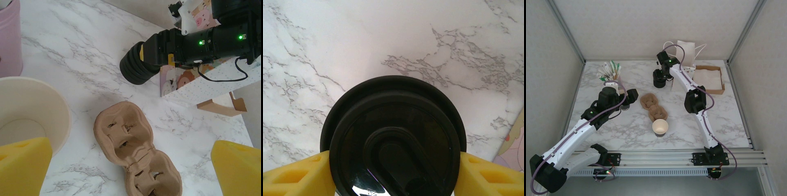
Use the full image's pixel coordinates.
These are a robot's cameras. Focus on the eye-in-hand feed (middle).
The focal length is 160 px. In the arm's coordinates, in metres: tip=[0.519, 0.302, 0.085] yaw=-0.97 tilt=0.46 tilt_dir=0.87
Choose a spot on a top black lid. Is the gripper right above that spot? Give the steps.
Top black lid: pixel (393, 143)
Where the gripper would land: (394, 161)
Gap right in the image ≈ 0.001 m
Gap up in the image ≈ 0.014 m
Image right, in the arm's axes = (cos(yaw), sin(yaw)) = (cos(-0.97), sin(-0.97)) = (0.565, -0.825)
Image up, in the arm's axes = (-sin(yaw), cos(yaw)) = (0.825, 0.565)
Move = gap right × image right + gap up × image up = 0.001 × (0.565, -0.825) + 0.014 × (0.825, 0.565) = (0.012, 0.007) m
New position = tip + move = (0.519, 0.302) + (0.012, 0.007) = (0.531, 0.309) m
Length of the move = √(0.012² + 0.007²) = 0.014 m
Lined up (within 0.02 m)? 0.014 < 0.02, so yes
